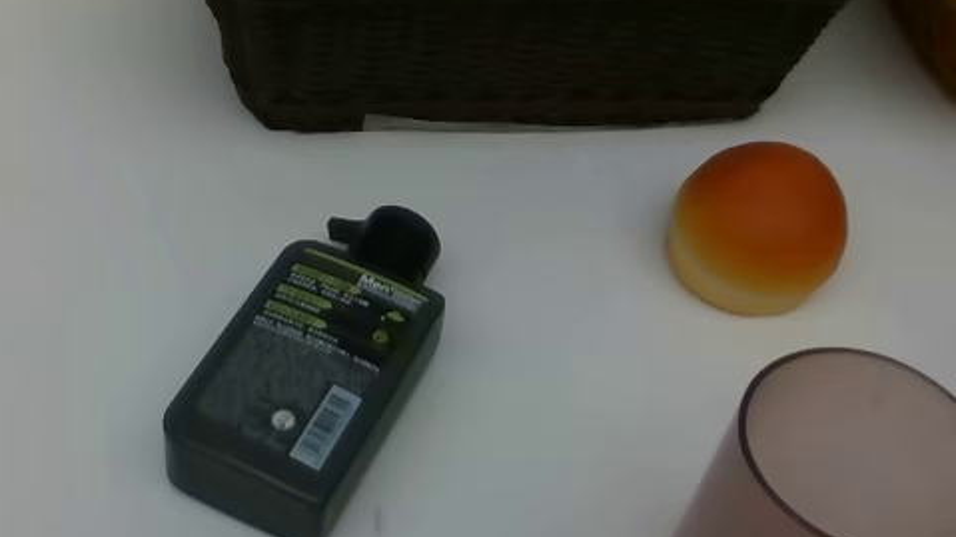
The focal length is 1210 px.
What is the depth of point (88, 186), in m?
0.50
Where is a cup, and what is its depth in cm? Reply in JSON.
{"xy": [789, 526], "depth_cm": 31.7}
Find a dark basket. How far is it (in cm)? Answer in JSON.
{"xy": [527, 16], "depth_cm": 47.6}
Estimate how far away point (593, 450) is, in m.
0.44
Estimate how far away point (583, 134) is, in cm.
54.0
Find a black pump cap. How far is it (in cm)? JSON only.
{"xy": [394, 242], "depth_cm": 45.9}
